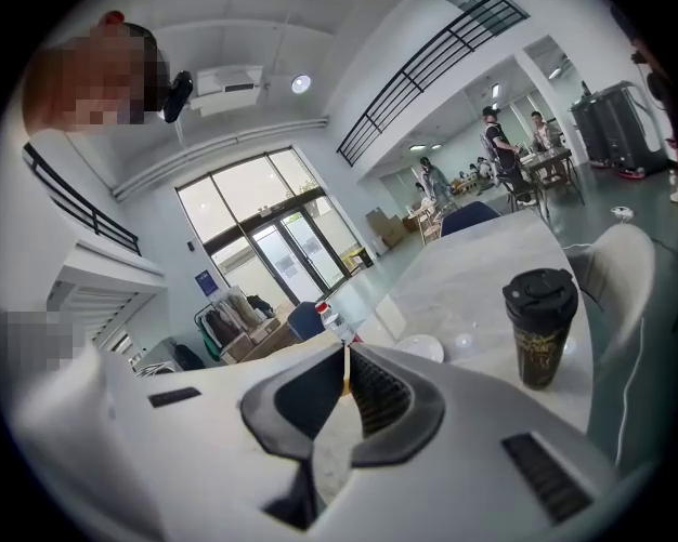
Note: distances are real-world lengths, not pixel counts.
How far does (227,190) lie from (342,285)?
11.664ft

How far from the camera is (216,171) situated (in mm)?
2976

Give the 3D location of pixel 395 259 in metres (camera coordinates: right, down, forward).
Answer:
(1.277, -0.265, 3.535)

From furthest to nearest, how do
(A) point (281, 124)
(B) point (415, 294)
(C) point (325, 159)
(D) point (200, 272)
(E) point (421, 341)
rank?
1. (C) point (325, 159)
2. (A) point (281, 124)
3. (D) point (200, 272)
4. (B) point (415, 294)
5. (E) point (421, 341)

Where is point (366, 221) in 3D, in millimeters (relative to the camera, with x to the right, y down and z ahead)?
(767, -1390, 4388)

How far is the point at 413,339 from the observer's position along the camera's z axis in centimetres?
40.7

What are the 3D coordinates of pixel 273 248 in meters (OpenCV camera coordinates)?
(-1.458, -0.499, 3.483)

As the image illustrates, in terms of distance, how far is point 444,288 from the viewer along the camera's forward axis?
1.660 feet

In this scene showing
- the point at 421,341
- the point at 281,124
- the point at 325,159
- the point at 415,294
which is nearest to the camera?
the point at 421,341

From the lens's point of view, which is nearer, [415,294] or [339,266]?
[415,294]

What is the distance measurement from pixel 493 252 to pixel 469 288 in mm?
196

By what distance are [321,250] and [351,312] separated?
6.235 ft

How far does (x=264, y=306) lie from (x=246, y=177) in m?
3.05

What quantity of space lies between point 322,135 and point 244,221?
355.8cm

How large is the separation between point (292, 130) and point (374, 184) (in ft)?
9.52

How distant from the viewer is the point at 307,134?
3895 millimetres

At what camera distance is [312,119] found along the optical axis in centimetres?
363.8

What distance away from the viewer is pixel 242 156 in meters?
3.18

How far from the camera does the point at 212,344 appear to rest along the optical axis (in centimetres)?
210.9

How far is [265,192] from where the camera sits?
11.488 feet

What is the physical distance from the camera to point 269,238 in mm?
3461

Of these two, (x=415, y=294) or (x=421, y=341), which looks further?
(x=415, y=294)

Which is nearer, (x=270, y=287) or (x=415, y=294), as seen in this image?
(x=415, y=294)
